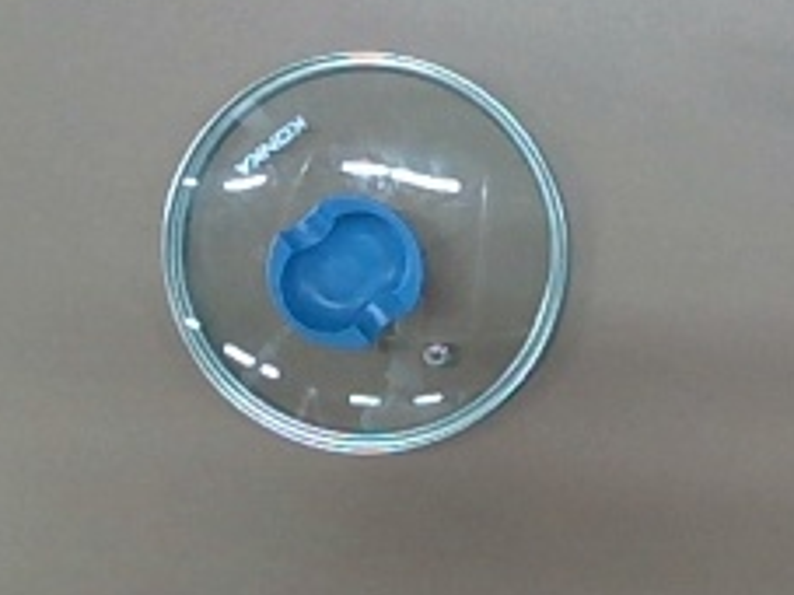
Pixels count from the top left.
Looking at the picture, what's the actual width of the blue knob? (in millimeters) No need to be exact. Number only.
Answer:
58
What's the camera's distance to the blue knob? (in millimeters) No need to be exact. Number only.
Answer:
537
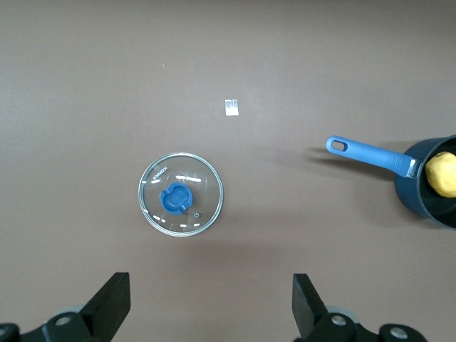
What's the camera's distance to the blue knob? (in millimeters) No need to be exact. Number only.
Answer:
521
